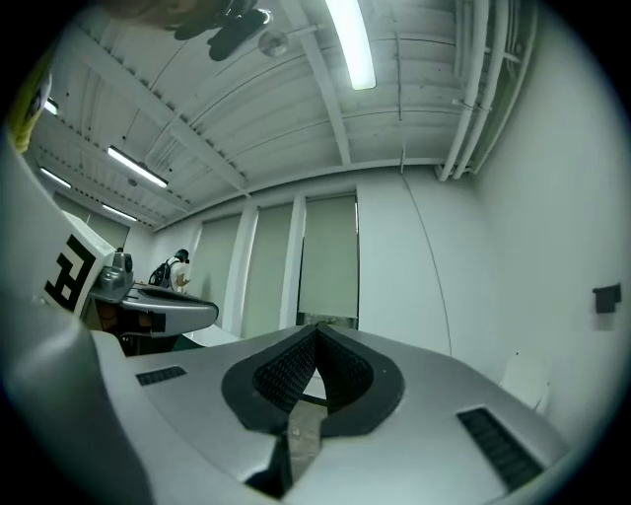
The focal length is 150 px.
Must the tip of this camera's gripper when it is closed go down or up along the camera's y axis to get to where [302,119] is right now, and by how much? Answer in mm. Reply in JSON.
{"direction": "up", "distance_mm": 1445}

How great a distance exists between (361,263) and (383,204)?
2.394 ft

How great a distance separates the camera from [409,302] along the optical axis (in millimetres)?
1202

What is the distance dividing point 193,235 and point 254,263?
2.051m

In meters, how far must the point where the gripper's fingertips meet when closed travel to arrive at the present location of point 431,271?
1.543

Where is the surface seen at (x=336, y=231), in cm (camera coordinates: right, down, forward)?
(24.6, -26.7, 184.6)

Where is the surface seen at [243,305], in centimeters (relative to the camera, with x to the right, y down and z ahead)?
(-103.1, 73.4, 189.1)

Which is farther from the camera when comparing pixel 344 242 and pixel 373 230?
pixel 344 242

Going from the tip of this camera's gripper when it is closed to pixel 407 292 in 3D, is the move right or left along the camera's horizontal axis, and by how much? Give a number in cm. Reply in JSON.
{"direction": "right", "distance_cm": 84.5}

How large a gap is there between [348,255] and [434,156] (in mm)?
1580

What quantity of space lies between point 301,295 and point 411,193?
1.776 meters

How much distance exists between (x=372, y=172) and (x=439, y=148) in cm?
90.5

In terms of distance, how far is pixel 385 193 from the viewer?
1599 millimetres

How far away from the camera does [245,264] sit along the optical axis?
2065 millimetres

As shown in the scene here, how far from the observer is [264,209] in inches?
90.87

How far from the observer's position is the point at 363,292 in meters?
1.389

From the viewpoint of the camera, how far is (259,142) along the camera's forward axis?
4.959ft

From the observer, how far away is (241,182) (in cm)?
203.3

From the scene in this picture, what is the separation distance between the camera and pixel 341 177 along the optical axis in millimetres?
1840

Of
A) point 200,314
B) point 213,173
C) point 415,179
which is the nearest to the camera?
point 200,314

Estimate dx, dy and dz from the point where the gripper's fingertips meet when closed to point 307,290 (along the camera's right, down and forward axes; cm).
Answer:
(-11.3, 40.6, 166.2)

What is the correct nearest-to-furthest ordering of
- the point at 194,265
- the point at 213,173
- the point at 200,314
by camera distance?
the point at 200,314 → the point at 213,173 → the point at 194,265

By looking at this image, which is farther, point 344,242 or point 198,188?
point 198,188

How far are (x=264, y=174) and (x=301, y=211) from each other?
2.761ft

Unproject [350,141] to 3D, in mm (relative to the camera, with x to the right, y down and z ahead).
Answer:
(383, -1273, 1458)

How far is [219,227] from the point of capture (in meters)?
2.617

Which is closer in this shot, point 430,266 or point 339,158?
point 430,266
